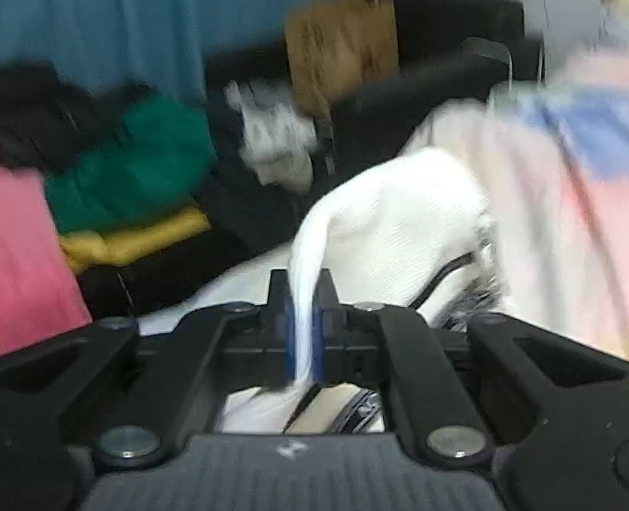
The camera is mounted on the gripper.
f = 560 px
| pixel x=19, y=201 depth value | 100.1 centimetres |
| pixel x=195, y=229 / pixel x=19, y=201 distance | 37.2 centimetres |
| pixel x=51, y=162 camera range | 106.1 centimetres |
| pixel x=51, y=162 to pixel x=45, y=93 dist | 22.0 centimetres |
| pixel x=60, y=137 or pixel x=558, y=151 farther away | Pixel x=60, y=137 |
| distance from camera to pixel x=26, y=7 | 118.8 centimetres |
